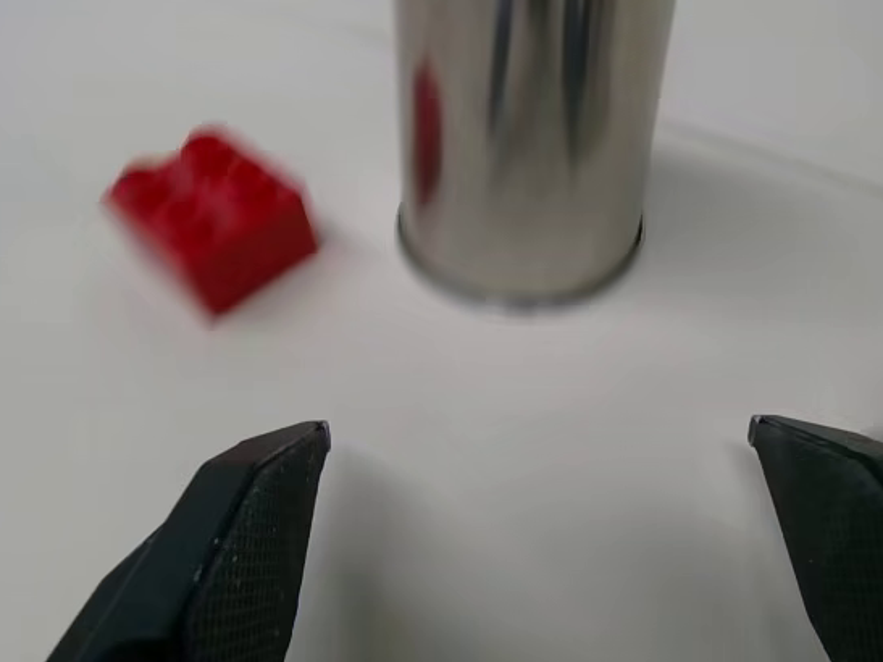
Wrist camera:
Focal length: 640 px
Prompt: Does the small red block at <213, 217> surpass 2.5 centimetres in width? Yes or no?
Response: yes

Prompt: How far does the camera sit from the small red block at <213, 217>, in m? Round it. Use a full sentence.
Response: The small red block at <213, 217> sits 0.14 metres from the camera.

